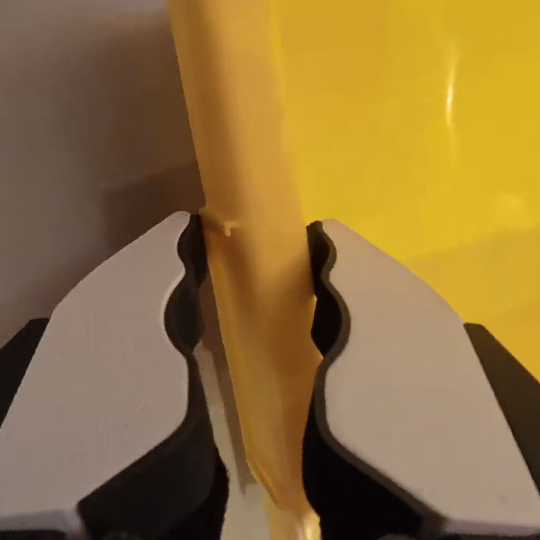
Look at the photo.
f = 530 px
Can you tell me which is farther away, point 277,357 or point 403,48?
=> point 403,48
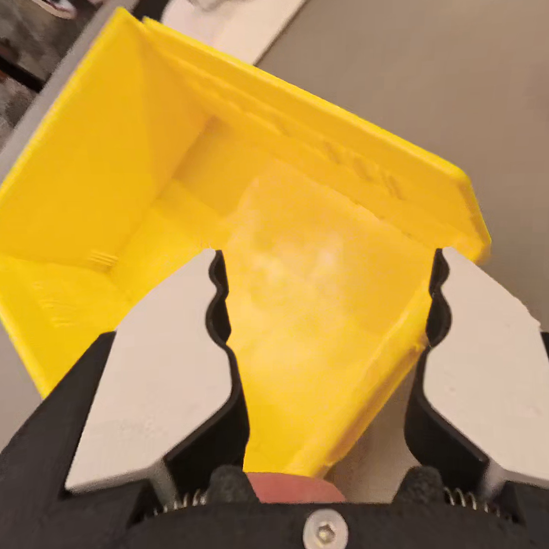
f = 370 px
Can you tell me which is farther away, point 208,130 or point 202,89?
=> point 208,130
